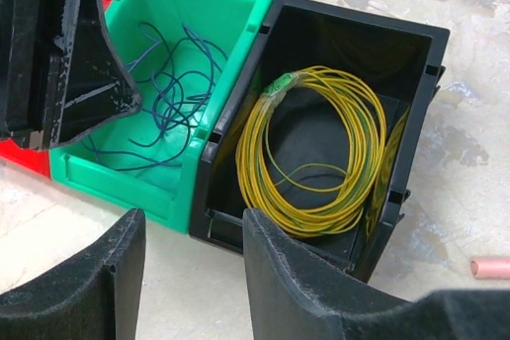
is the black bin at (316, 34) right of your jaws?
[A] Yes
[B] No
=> A
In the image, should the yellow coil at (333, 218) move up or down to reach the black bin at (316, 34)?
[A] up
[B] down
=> A
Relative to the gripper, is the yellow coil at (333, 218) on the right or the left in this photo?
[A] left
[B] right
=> B
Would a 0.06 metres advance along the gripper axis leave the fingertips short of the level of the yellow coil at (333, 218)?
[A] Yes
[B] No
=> A
